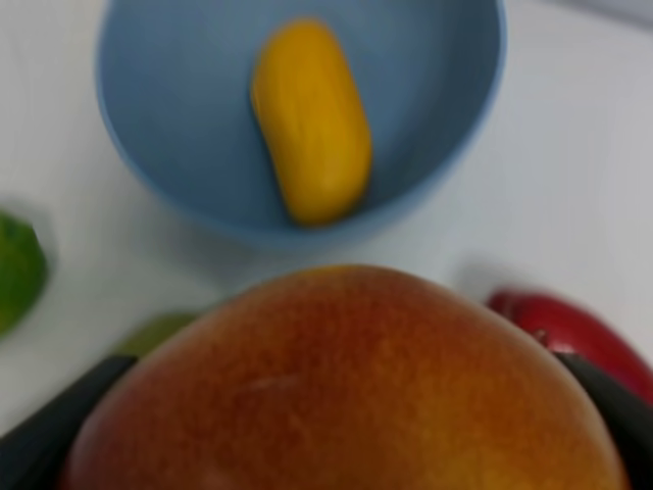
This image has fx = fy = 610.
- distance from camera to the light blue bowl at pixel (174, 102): 351mm
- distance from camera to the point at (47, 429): 89mm
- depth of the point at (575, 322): 264mm
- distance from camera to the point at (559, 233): 346mm
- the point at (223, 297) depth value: 356mm
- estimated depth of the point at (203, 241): 368mm
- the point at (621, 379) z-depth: 265mm
